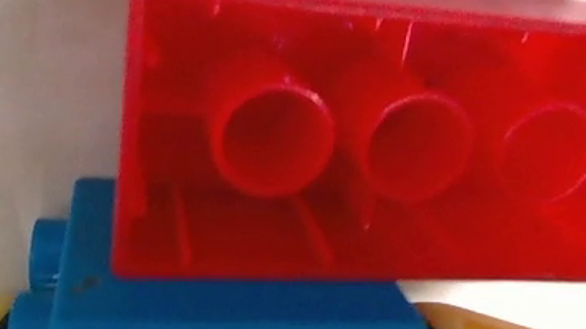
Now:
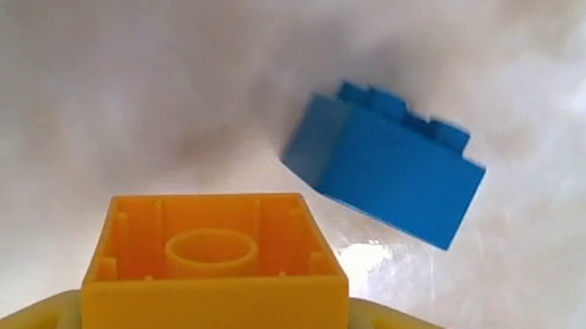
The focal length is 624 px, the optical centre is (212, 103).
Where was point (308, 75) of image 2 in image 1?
out of view
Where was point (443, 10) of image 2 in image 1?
out of view
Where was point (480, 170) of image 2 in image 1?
out of view
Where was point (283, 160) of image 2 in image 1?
out of view
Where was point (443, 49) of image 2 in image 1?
out of view
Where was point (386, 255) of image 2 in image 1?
out of view
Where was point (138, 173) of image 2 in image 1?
out of view
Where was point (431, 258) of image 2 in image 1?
out of view
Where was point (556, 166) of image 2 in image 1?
out of view
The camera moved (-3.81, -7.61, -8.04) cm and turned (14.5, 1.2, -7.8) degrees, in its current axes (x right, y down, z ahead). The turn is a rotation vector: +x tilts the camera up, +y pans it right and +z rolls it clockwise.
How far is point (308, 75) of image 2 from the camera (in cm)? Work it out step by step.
Same point in image 1: out of view, so can't triangulate
Depth by eye ≈ 15.2 cm
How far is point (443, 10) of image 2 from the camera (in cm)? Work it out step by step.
Same point in image 1: out of view, so can't triangulate
Depth by eye ≈ 15.4 cm
